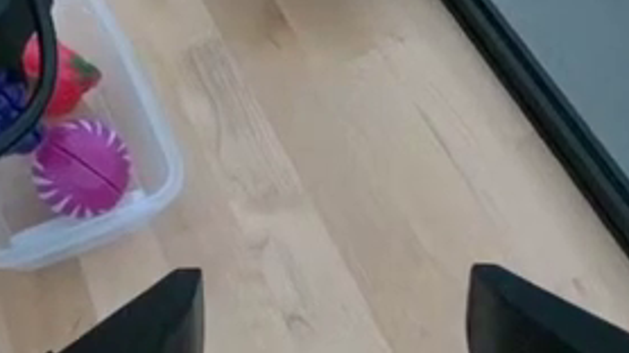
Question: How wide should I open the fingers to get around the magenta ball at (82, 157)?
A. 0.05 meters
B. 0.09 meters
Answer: A

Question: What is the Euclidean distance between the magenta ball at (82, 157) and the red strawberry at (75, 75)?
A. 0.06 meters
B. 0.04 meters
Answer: A

